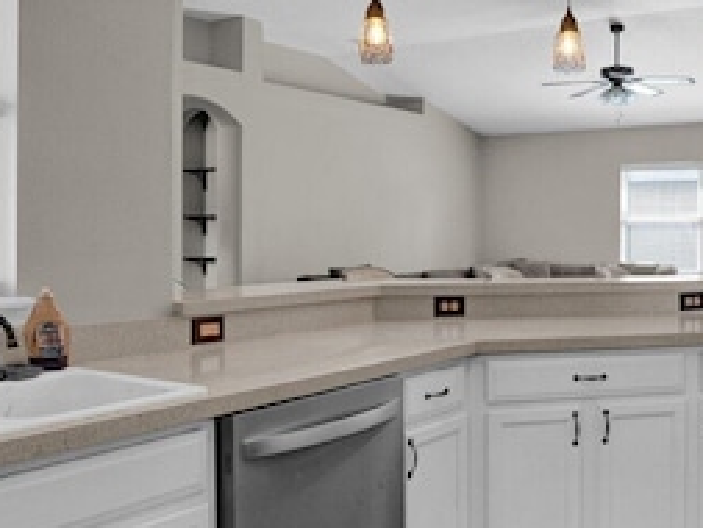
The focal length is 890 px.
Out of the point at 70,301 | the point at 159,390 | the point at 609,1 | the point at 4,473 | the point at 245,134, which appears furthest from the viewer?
the point at 245,134

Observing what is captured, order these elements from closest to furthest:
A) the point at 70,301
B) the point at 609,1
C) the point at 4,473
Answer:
the point at 4,473 → the point at 70,301 → the point at 609,1

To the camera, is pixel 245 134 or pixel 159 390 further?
pixel 245 134

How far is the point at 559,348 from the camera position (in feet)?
9.13

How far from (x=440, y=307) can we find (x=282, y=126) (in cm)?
480

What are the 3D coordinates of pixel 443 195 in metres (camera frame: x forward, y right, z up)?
(10.13, 1.08, 0.78)

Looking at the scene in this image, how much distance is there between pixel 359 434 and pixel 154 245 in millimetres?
832

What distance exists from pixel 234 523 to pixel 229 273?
18.6 ft

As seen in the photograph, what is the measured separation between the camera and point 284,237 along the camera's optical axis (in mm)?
8015

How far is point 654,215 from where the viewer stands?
378 inches

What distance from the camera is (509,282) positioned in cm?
342

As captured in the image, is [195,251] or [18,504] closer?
[18,504]

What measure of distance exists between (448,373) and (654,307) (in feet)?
3.75

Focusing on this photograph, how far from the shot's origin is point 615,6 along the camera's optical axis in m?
6.59

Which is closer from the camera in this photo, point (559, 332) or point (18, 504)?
point (18, 504)

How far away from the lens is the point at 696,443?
114 inches

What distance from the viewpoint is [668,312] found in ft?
11.1

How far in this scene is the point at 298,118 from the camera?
26.6ft

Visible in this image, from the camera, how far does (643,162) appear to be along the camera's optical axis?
950cm

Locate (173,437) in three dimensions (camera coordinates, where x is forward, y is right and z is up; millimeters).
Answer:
(1948, -351, -356)

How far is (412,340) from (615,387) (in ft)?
2.27

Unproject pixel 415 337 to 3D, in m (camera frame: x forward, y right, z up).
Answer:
(2.90, 0.22, -0.24)

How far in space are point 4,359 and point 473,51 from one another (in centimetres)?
663
